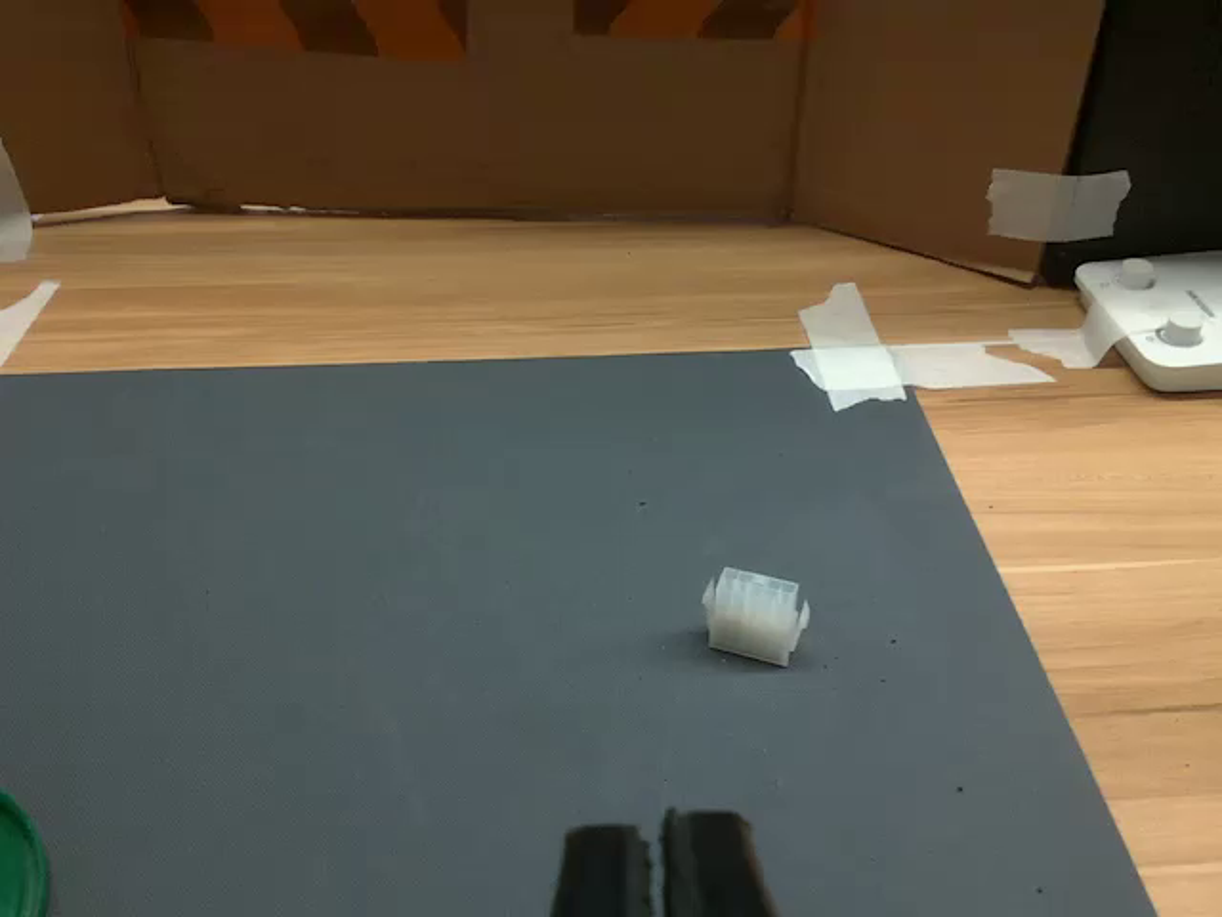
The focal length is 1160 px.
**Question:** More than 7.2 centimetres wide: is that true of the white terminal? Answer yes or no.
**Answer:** no

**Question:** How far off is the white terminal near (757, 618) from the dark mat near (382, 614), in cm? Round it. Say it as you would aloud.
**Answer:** twelve centimetres

